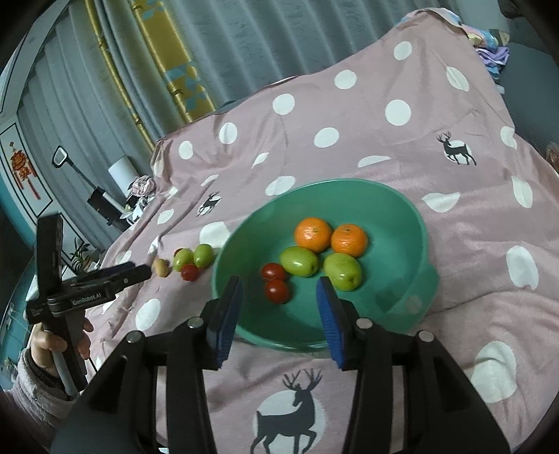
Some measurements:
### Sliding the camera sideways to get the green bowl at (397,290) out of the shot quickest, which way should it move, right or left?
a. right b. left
b

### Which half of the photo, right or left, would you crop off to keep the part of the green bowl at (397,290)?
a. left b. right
a

